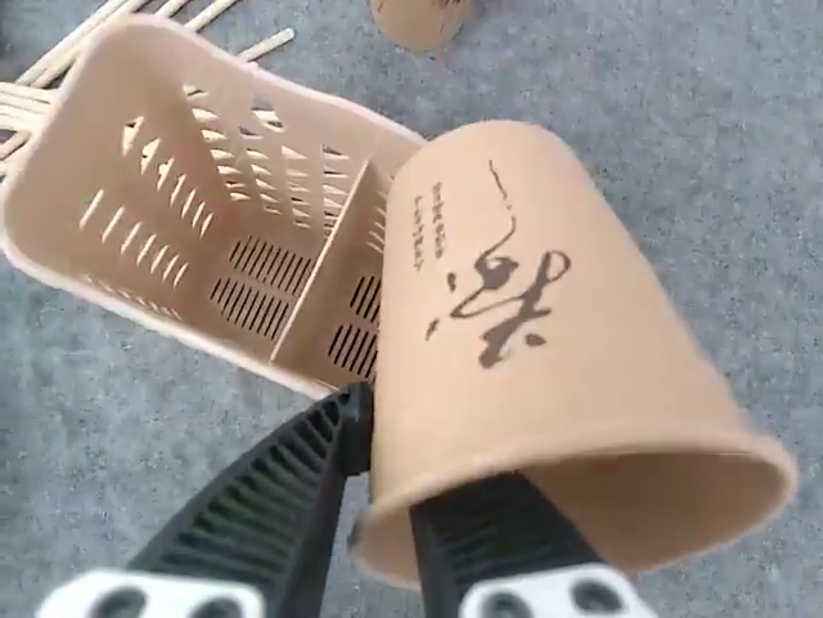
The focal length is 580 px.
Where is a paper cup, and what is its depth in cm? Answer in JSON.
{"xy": [418, 25], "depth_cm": 30.4}
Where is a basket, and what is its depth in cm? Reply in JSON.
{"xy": [198, 193], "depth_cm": 25.8}
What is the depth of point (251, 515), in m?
0.09
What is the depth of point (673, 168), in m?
0.34
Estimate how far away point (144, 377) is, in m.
0.30
